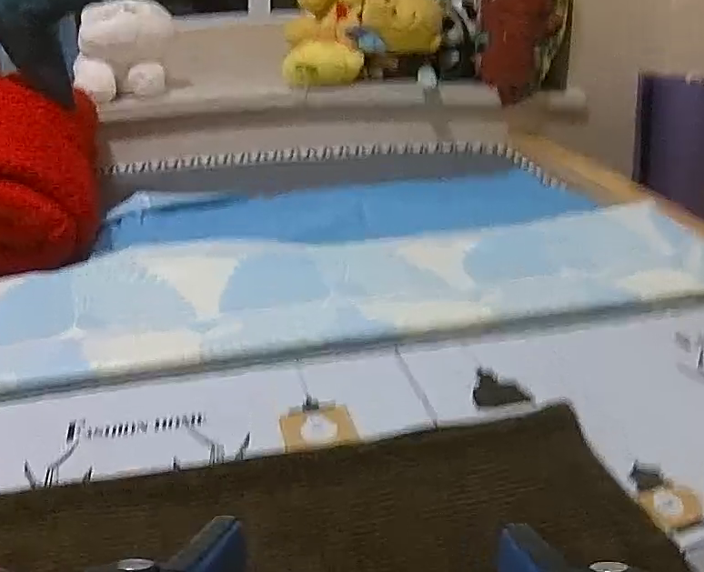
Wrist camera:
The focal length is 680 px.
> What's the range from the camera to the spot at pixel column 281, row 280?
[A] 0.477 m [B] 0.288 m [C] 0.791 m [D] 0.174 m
C
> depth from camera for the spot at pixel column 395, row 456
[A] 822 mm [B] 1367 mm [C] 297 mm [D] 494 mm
D
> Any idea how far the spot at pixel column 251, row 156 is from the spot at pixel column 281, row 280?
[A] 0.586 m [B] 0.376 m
A
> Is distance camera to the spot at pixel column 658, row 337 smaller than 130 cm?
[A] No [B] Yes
B
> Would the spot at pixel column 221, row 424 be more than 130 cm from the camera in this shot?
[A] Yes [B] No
B
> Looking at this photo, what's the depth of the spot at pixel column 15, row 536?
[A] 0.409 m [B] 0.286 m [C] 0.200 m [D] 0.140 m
A
